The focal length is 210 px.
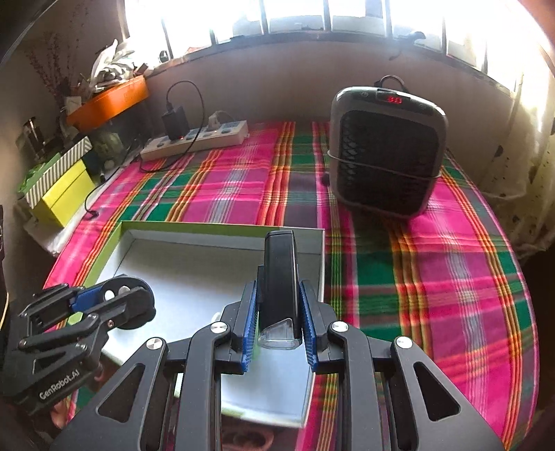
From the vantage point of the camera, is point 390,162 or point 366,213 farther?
point 366,213

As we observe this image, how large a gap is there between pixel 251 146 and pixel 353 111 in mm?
246

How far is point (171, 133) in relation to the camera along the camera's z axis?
38.8 centimetres

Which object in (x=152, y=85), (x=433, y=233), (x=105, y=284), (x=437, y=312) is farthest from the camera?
(x=152, y=85)

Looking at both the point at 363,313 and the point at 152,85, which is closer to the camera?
the point at 363,313

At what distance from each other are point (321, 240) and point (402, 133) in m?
0.119

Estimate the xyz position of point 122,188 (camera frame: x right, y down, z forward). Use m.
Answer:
(-0.312, -0.090, 0.350)

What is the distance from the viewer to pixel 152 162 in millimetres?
403

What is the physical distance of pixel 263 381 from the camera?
5.04 inches

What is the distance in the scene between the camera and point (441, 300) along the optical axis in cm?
14.5

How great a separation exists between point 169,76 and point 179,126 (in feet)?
0.726

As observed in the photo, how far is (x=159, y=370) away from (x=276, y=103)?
52.3 cm

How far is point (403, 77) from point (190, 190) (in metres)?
0.492

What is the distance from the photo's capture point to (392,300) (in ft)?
0.513

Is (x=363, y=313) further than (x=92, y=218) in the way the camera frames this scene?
No

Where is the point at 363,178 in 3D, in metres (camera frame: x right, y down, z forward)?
(0.086, -0.053, 0.191)

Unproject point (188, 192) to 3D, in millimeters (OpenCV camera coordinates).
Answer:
(-129, -59, 293)

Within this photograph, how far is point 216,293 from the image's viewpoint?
0.181 m

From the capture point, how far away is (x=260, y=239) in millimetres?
193

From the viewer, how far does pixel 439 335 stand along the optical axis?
12.6 centimetres

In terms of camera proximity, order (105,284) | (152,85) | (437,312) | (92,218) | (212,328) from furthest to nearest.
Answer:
1. (152,85)
2. (92,218)
3. (437,312)
4. (105,284)
5. (212,328)

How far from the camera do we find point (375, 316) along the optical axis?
15.1cm

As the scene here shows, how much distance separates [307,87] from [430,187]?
0.373 meters
